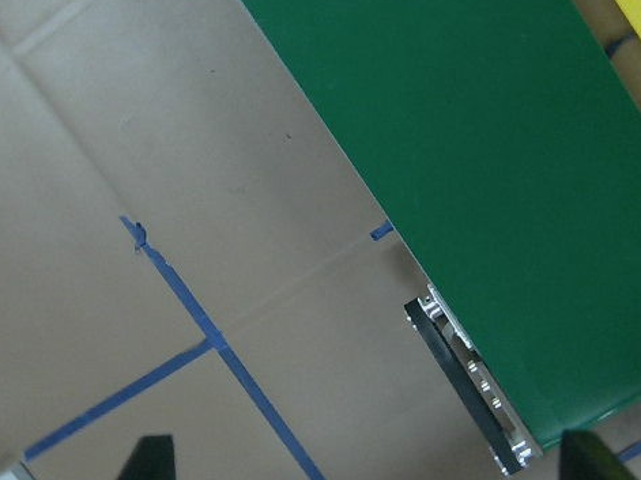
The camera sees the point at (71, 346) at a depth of 47.6 cm.
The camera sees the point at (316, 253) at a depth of 44.8 cm.
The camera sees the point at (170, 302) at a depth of 46.4 cm.
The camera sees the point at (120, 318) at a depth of 46.9 cm.
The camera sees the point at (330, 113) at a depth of 35.3 cm.
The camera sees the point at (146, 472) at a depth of 12.8 cm.
